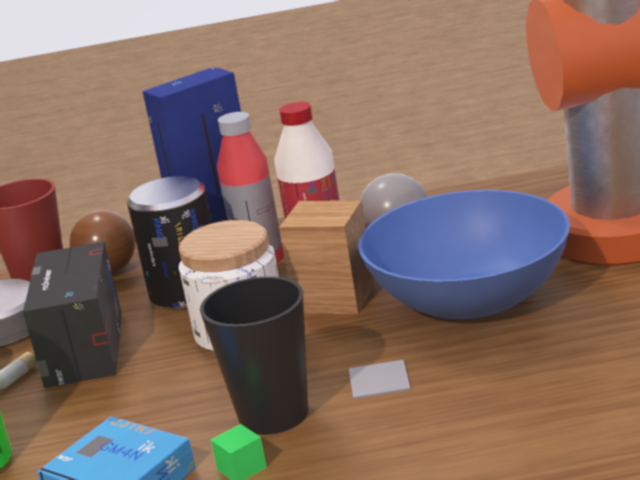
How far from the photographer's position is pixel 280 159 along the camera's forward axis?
4.073ft

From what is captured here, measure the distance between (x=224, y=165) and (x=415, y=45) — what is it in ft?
12.22

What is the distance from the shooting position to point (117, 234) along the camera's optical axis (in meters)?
1.31

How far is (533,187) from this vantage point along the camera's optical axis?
1386mm

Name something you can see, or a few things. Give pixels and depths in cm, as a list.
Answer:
- cup [28,224]: 129.3 cm
- cube [238,453]: 96.8 cm

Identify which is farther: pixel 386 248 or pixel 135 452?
pixel 386 248

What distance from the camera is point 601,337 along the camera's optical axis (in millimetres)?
1086

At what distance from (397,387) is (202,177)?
13.97 inches

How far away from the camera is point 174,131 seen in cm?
127.5

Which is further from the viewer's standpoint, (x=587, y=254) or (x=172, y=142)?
(x=172, y=142)

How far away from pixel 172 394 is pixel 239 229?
0.16 meters

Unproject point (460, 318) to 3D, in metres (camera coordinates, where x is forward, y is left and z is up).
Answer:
(1.133, -0.121, -0.067)

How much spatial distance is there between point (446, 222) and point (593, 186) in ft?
0.46

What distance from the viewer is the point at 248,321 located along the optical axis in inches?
41.52

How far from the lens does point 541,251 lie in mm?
1187

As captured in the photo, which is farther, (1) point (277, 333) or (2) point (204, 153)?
(2) point (204, 153)

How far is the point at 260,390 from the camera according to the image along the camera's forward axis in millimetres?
1006

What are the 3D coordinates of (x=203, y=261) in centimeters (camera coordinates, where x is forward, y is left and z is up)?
(111.9, 9.9, -1.8)
